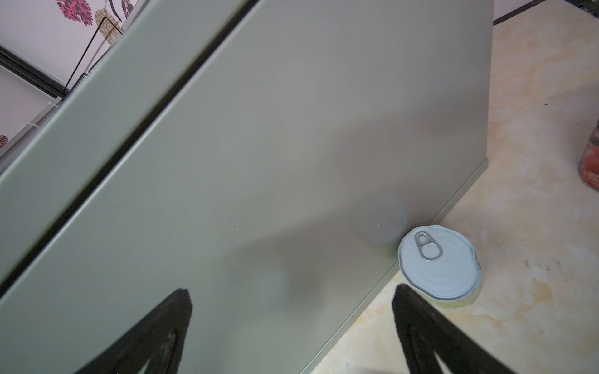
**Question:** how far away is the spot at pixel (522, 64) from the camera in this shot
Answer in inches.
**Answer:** 13.4 inches.

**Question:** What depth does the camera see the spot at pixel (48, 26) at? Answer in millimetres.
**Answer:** 531 millimetres.

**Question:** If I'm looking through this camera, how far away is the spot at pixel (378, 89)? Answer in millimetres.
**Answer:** 140 millimetres.

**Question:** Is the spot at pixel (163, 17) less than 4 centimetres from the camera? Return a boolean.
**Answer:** False

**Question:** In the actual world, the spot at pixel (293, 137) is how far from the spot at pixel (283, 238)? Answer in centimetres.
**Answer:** 7.2 centimetres.

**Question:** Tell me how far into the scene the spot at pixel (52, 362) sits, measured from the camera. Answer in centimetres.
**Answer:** 10.7 centimetres.

